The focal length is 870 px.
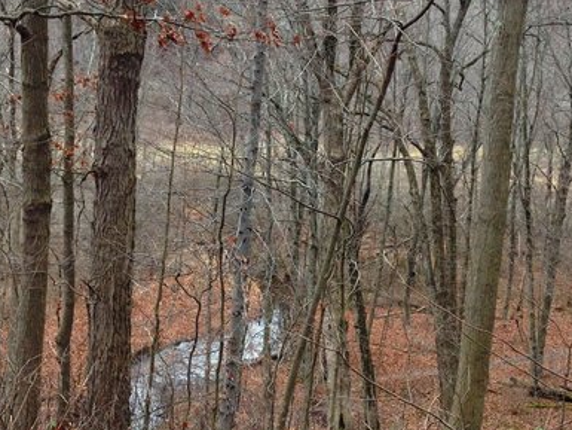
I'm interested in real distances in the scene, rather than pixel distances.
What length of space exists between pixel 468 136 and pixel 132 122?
745 inches

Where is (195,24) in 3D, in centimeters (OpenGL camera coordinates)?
(-83, 175, -803)

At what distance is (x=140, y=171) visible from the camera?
23798 millimetres

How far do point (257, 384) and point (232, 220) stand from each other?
4.11 metres

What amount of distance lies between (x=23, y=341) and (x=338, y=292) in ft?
18.4

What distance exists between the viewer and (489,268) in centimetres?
869

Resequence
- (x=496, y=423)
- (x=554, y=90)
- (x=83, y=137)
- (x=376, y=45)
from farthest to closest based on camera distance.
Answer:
(x=554, y=90), (x=496, y=423), (x=83, y=137), (x=376, y=45)

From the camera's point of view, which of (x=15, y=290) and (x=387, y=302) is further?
(x=387, y=302)

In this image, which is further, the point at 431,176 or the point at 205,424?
the point at 431,176

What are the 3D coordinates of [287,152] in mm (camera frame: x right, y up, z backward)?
(27, 1065, -14866)

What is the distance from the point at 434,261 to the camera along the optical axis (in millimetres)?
16492

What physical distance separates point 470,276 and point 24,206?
4.64 metres

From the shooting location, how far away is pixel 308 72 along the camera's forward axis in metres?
13.9

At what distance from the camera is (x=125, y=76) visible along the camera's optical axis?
8510mm

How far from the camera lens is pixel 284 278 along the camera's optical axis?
16.4 metres

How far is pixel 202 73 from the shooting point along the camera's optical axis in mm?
15547

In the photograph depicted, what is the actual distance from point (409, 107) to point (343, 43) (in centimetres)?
696

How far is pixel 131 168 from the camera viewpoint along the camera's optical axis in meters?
8.80

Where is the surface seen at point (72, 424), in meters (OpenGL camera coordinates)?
(-1.72, -1.68, -6.96)

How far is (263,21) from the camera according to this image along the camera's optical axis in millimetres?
10115

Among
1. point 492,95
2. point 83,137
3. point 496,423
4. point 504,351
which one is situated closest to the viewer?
point 492,95

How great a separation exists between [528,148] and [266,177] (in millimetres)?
12230

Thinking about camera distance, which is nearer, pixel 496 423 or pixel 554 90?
pixel 496 423
